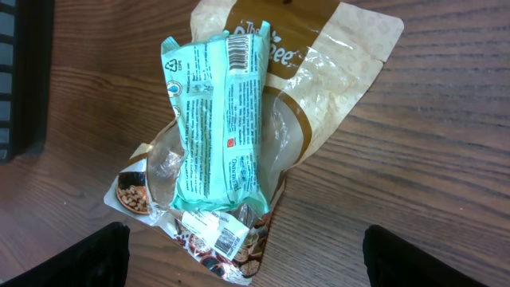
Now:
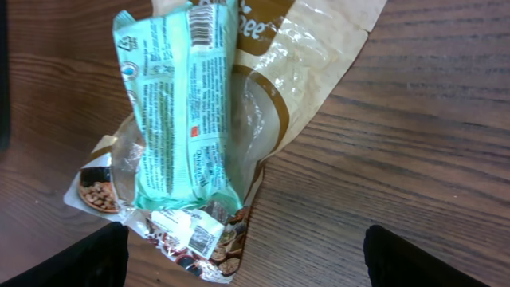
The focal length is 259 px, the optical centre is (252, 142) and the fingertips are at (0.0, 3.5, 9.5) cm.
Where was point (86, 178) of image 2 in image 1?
[123, 181]
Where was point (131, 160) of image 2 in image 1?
[166, 166]
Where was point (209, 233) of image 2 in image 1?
[234, 235]
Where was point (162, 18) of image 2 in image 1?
[204, 45]
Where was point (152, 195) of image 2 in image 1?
[189, 198]
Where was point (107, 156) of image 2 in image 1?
[143, 162]
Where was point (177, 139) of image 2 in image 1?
[214, 149]
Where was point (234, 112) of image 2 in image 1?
[263, 127]
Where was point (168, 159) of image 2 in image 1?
[206, 166]
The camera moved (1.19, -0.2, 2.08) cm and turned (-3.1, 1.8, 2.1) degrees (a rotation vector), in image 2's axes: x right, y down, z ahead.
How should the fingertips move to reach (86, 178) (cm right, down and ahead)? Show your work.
Same point in image 1: (123, 181)
Lens distortion: small
Without the rotation = (123, 181) rotated by (3.1, -1.8, -2.1) degrees = (115, 172)
Disparity in x = 115 − 86 = 29 px
Pixels from centre = 115 − 252 = -137 px
Depth = (focal length × move right − pixels from centre × move ahead) / disparity = (259 × 1.19 − (-137) × 2.08) / 29 = (308.21 − (-284.96)) / 29 = 593.17 / 29 = 20.5 cm
Right of the camera = (x − centre x) × depth / focal length = (86 − 252) × 20.5 / 259 = -13.1 cm
Down from the camera = (y − centre y) × depth / focal length = (178 − 142) × 20.5 / 259 = 2.8 cm
Offset = (right, down, depth) − fingertips = (-13.1, 2.8, 20.5) − (0.0, 3.5, 9.5) = (-13.1, -0.7, 11.0) cm
Between the fingers? no
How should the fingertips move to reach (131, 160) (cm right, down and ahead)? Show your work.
Same point in image 1: (166, 166)
Lens distortion: small
Without the rotation = (166, 166) rotated by (3.1, -1.8, -2.1) degrees = (158, 155)
Disparity in x = 158 − 131 = 27 px
Pixels from centre = 158 − 252 = -94 px
Depth = (focal length × move right − pixels from centre × move ahead) / disparity = (259 × 1.19 − (-94) × 2.08) / 27 = (308.21 − (-195.52)) / 27 = 503.73 / 27 = 18.7 cm
Right of the camera = (x − centre x) × depth / focal length = (131 − 252) × 18.7 / 259 = -8.7 cm
Down from the camera = (y − centre y) × depth / focal length = (160 − 142) × 18.7 / 259 = 1.3 cm
Offset = (right, down, depth) − fingertips = (-8.7, 1.3, 18.7) − (0.0, 3.5, 9.5) = (-8.7, -2.2, 9.2) cm
Between the fingers? no
